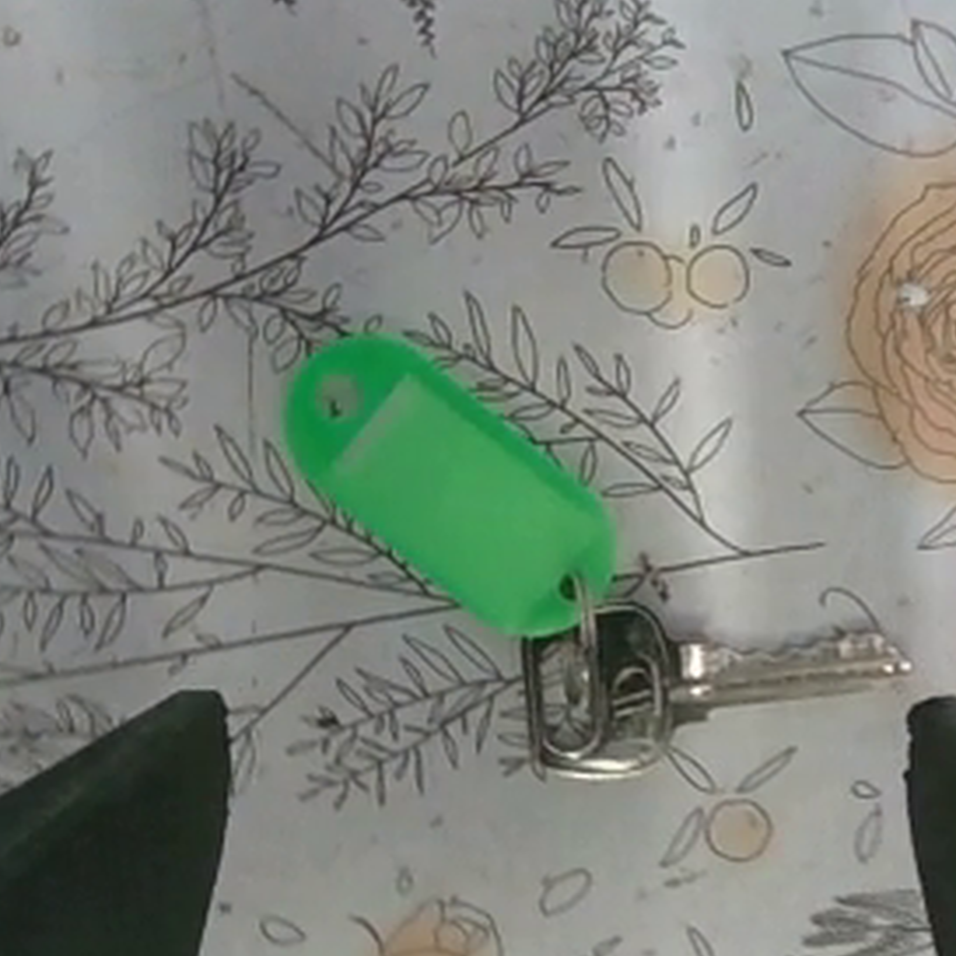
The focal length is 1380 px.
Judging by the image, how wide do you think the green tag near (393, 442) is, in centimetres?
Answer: ~2.2 centimetres
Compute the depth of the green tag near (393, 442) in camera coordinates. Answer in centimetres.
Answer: ~17.5 centimetres
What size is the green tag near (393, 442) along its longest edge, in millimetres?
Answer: ~45 millimetres
